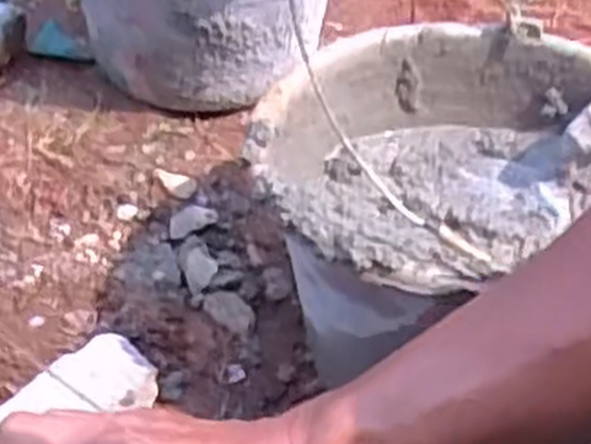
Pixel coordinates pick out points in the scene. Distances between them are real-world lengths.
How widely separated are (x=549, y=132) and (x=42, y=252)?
1.232ft

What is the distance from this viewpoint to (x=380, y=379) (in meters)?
0.365

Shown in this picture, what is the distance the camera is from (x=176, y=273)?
719 millimetres

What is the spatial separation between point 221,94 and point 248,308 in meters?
0.174

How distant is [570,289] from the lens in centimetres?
34.6

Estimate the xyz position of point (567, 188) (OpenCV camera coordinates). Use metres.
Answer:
(0.170, -0.021, 0.623)

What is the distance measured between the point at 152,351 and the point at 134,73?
232mm

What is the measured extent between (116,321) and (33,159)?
14.6cm

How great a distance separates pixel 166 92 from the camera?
0.777 metres

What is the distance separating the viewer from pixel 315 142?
638 millimetres

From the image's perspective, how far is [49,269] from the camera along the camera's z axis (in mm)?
723

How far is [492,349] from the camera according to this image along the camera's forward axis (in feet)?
1.157

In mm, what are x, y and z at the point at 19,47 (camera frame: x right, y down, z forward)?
(-240, -151, 839)

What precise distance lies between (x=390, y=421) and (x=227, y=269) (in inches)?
15.10

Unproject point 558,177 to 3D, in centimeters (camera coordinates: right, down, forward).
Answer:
(16.5, -2.8, 62.4)

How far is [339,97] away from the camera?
2.128ft

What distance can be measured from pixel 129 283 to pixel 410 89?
0.810 feet

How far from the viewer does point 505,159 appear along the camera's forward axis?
658 mm
